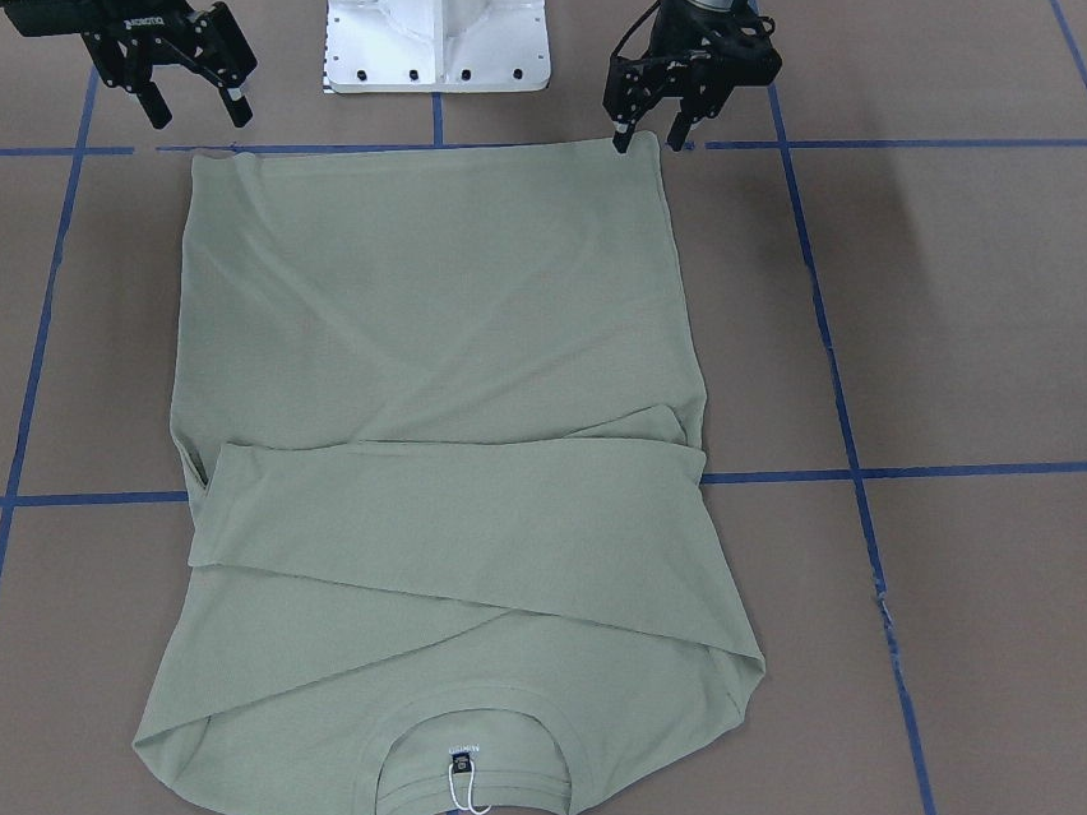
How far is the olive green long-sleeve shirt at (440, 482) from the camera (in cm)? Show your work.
True span ~ 48.4 cm
Edge pixels: (179, 482), (702, 482)
Span in pixels = 702 - 179 = 523 px
Focal length ~ 880 px
Depth = focal length * true span / span in pixels = 880 * 48.4 / 523 = 81.4 cm
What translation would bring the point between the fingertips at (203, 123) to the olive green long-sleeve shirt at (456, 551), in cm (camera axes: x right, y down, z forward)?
23.0, 39.0, -0.1
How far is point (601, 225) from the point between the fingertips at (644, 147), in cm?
9.8
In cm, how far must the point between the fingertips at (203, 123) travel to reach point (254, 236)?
15.3
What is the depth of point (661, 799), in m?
0.729
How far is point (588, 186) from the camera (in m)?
0.981
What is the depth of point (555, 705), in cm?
75.3
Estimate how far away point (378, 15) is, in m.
1.060
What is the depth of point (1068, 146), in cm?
104.6
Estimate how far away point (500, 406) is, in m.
0.869
